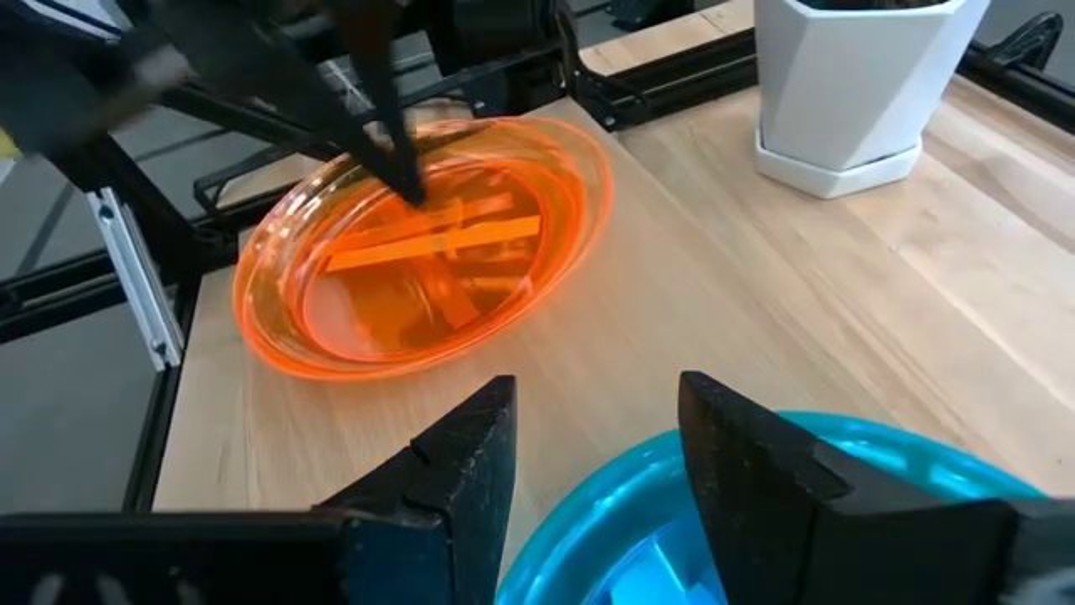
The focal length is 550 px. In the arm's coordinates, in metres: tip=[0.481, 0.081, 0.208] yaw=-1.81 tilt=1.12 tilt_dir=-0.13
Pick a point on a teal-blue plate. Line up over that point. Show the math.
Teal-blue plate: pixel (649, 525)
Spot straight below the gripper: (627, 493)
Gap right in the image ≈ 0.004 m
Gap up in the image ≈ -0.005 m
Image right, in the arm's axes = (cos(yaw), sin(yaw)) = (cos(-1.81), sin(-1.81)) = (-0.237, -0.972)
Image up, in the arm's axes = (-sin(yaw), cos(yaw)) = (0.972, -0.237)
Move = gap right × image right + gap up × image up = 0.004 × (-0.237, -0.972) + (-0.005) × (0.972, -0.237) = (-0.006, -0.003) m
Target = tip + move = (0.481, 0.081) + (-0.006, -0.003) = (0.475, 0.078) m
Length of the move = √((-0.006)² + (-0.003)²) = 0.007 m
Lined up already (within 0.02 m)? 0.007 < 0.02, so yes
